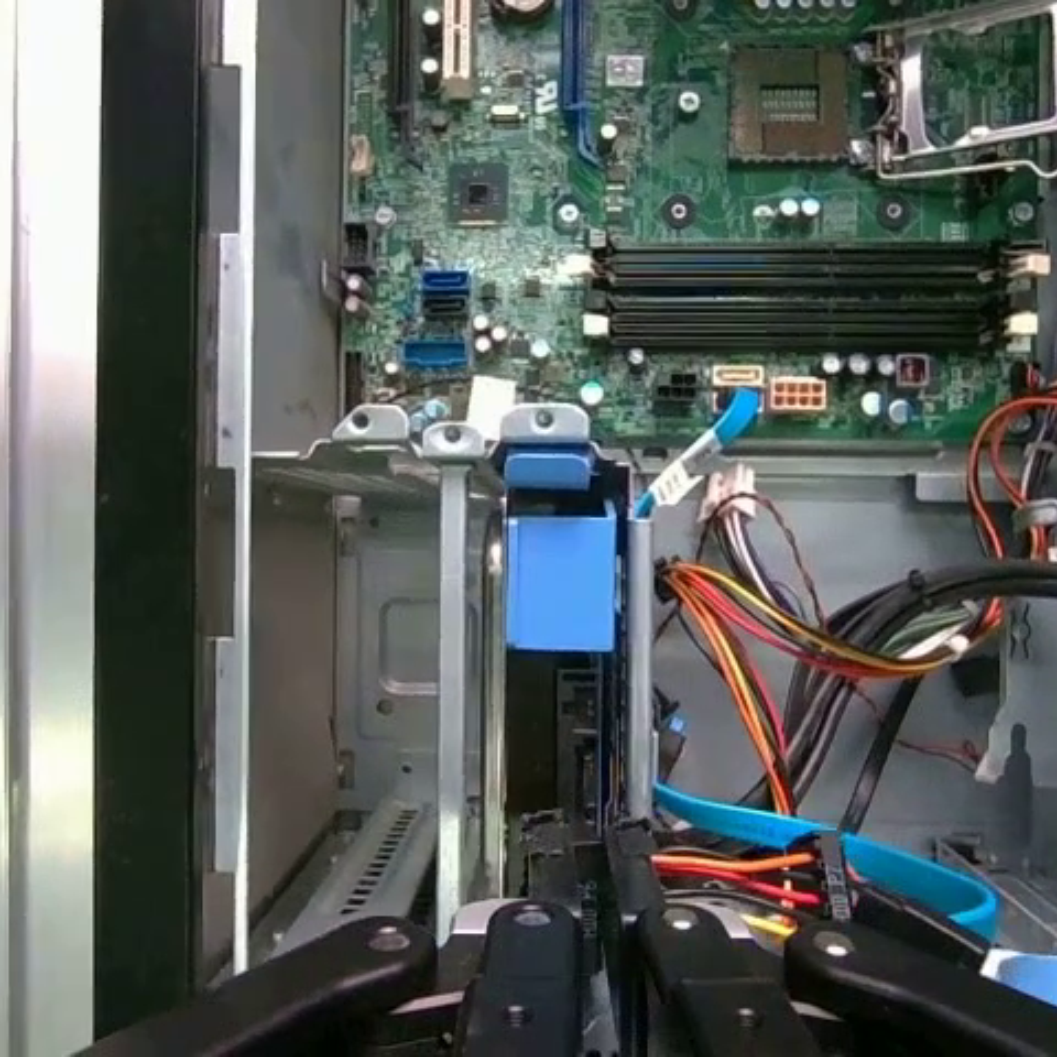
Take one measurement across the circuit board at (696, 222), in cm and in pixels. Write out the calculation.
True size: about 24.1 cm
Opposite edges: (351, 222), (1036, 222)
Apparent size = 1036 - 351 = 685 px
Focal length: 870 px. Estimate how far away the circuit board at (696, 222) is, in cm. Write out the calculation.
Depth = focal length * true size / apparent size = 870 * 24.1 / 685 = 30.6 cm
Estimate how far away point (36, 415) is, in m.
0.339
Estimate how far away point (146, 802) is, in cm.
15.8
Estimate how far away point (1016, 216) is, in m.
0.300
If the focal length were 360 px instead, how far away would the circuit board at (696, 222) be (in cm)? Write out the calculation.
Depth = focal length * true size / apparent size = 360 * 24.1 / 685 = 12.7 cm
